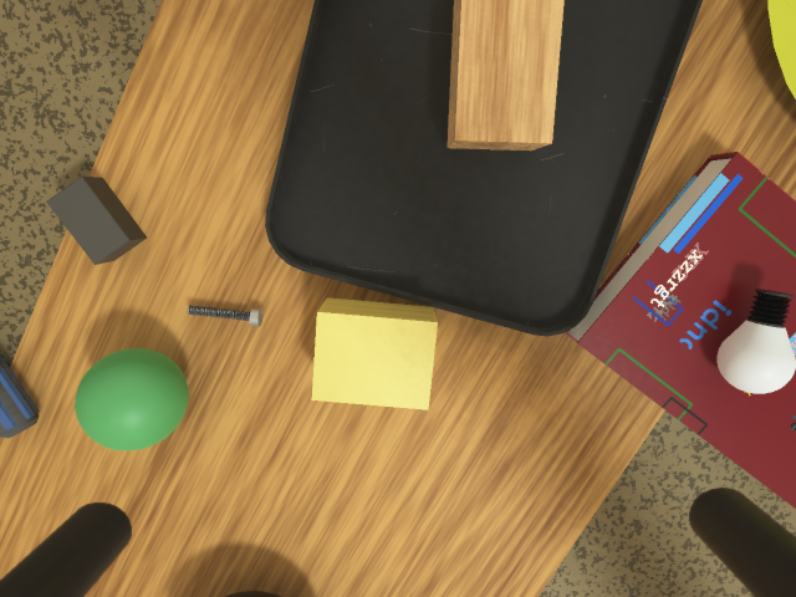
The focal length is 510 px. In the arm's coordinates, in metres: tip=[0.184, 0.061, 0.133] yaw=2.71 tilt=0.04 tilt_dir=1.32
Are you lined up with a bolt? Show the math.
Bolt: pixel (229, 314)
Spot straight below the gripper: (400, 296)
Offset right in the picture ≈ -0.101 m
Offset up in the picture ≈ -0.006 m
Picture right, in the arm's axes = (cos(yaw), sin(yaw)) = (cos(2.71), sin(2.71)) = (-0.908, 0.418)
Picture up, in the arm's axes = (-sin(yaw), cos(yaw)) = (-0.418, -0.908)
Move = offset right · picture right + offset up · picture up = -0.101 · (-0.908, 0.418) + (-0.006) · (-0.418, -0.908) = (0.094, -0.037) m
New position = tip + move = (0.184, 0.061) + (0.094, -0.037) = (0.278, 0.024) m
Length of the move = √(0.094² + (-0.037)²) = 0.101 m
Lined up (within 0.02 m)? 0.101 ≥ 0.02, so no
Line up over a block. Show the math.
Block: pixel (374, 353)
Spot straight below the gripper: (400, 296)
Offset right in the picture ≈ -0.015 m
Offset up in the picture ≈ -0.023 m
Picture right, in the arm's axes = (cos(yaw), sin(yaw)) = (cos(2.71), sin(2.71)) = (-0.908, 0.418)
Picture up, in the arm's axes = (-sin(yaw), cos(yaw)) = (-0.418, -0.908)
Move = offset right · picture right + offset up · picture up = -0.015 · (-0.908, 0.418) + (-0.023) · (-0.418, -0.908) = (0.023, 0.015) m
New position = tip + move = (0.184, 0.061) + (0.023, 0.015) = (0.207, 0.076) m
Length of the move = √(0.023² + 0.015²) = 0.027 m
Lined up to begin with (within 0.02 m)? 0.027 ≥ 0.02, so no
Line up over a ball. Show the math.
Ball: pixel (131, 399)
Spot straight below the gripper: (400, 296)
Offset right in the picture ≈ -0.140 m
Offset up in the picture ≈ -0.040 m
Picture right, in the arm's axes = (cos(yaw), sin(yaw)) = (cos(2.71), sin(2.71)) = (-0.908, 0.418)
Picture up, in the arm's axes = (-sin(yaw), cos(yaw)) = (-0.418, -0.908)
Move = offset right · picture right + offset up · picture up = -0.140 · (-0.908, 0.418) + (-0.040) · (-0.418, -0.908) = (0.144, -0.022) m
New position = tip + move = (0.184, 0.061) + (0.144, -0.022) = (0.328, 0.039) m
Length of the move = √(0.144² + (-0.022)²) = 0.146 m
Lined up to begin with (within 0.02 m)? 0.146 ≥ 0.02, so no
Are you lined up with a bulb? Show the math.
Bulb: pixel (760, 347)
Spot straight below the gripper: (400, 296)
Offset right in the picture ≈ 0.181 m
Offset up in the picture ≈ -0.022 m
Picture right, in the arm's axes = (cos(yaw), sin(yaw)) = (cos(2.71), sin(2.71)) = (-0.908, 0.418)
Picture up, in the arm's axes = (-sin(yaw), cos(yaw)) = (-0.418, -0.908)
Move = offset right · picture right + offset up · picture up = 0.181 · (-0.908, 0.418) + (-0.022) · (-0.418, -0.908) = (-0.155, 0.096) m
New position = tip + move = (0.184, 0.061) + (-0.155, 0.096) = (0.029, 0.157) m
Length of the move = √((-0.155)² + 0.096²) = 0.182 m
Lined up (within 0.02 m)? 0.182 ≥ 0.02, so no
